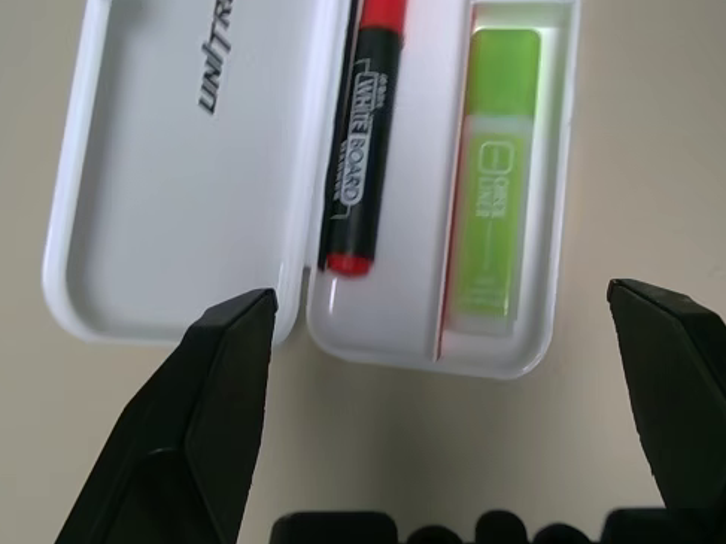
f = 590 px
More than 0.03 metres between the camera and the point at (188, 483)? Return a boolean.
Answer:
True
